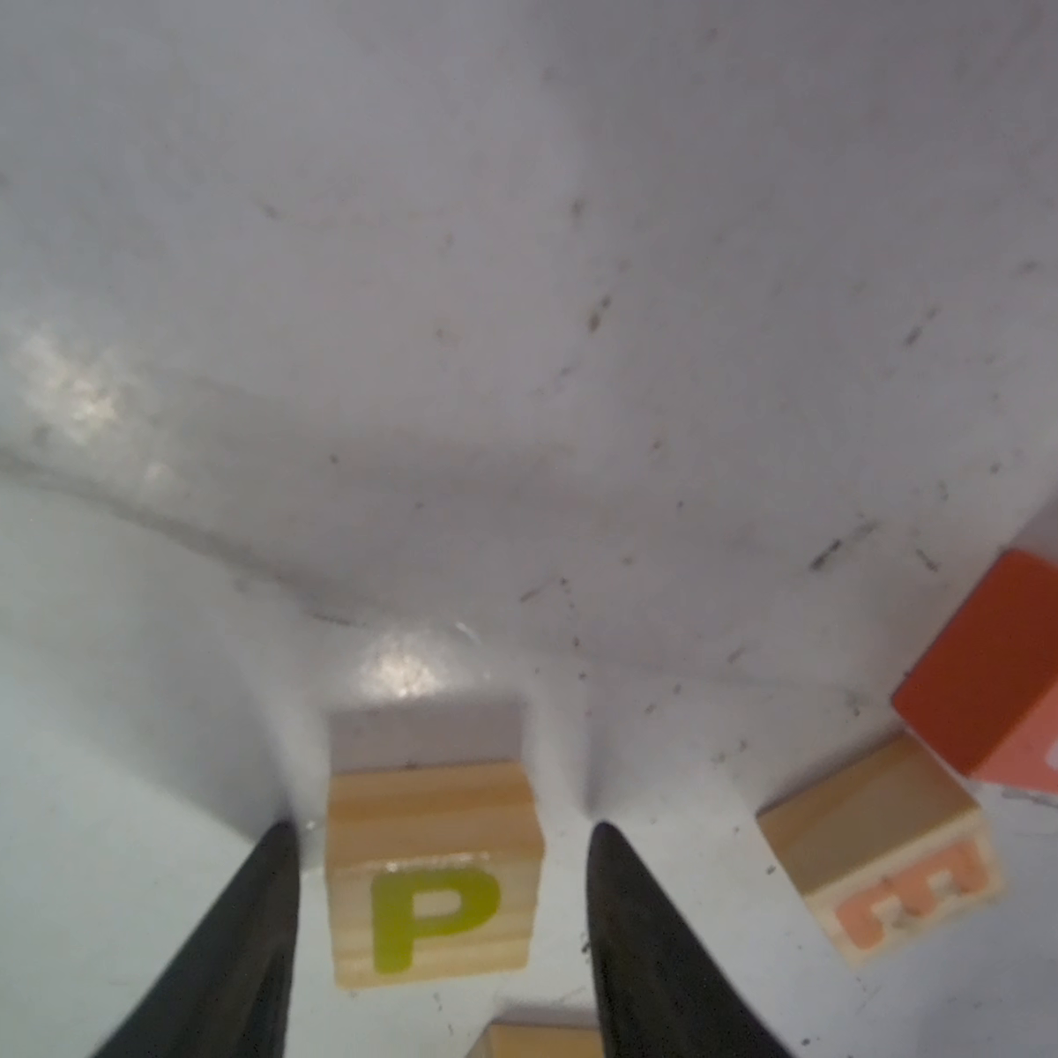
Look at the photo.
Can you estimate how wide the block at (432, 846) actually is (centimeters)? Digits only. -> 2.9
